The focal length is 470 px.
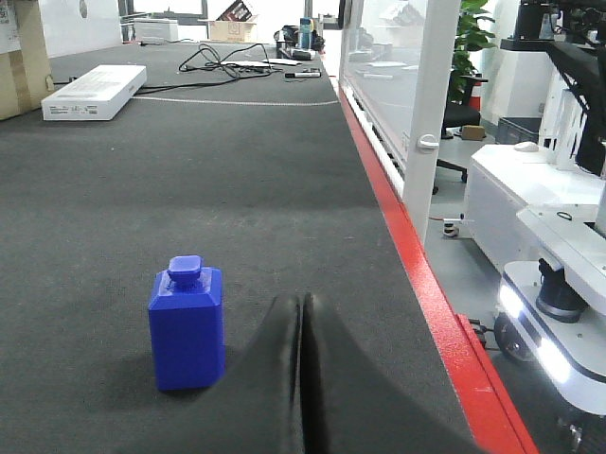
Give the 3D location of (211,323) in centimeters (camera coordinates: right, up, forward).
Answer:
(-6.0, -7.4, 30.9)

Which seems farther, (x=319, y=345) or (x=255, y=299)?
(x=255, y=299)

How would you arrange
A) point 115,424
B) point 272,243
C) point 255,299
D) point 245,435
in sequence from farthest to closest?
point 272,243 > point 255,299 > point 115,424 > point 245,435

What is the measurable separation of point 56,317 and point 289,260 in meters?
0.222

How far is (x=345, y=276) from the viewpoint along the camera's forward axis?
474mm

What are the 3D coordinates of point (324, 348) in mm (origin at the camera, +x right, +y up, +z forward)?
(4, -26, 89)

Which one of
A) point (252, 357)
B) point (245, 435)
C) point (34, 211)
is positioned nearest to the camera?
point (245, 435)

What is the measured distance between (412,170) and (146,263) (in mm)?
359

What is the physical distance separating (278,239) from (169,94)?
988mm

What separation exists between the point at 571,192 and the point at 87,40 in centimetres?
233.8

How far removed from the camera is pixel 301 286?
456 millimetres

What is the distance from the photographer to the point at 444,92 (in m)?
0.592

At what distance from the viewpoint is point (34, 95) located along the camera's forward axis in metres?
1.120

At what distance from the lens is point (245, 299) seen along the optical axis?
1.421 ft

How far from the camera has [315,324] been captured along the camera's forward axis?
9.9cm

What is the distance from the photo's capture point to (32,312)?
0.405m

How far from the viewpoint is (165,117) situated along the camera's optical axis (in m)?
1.109

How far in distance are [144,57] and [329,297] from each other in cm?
209.9

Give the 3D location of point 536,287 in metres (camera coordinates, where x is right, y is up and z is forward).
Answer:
(0.651, -0.211, 1.315)

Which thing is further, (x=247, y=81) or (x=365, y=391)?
(x=247, y=81)

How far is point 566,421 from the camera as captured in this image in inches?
46.41

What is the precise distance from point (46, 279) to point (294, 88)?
1205 mm

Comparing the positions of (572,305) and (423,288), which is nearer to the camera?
(423,288)
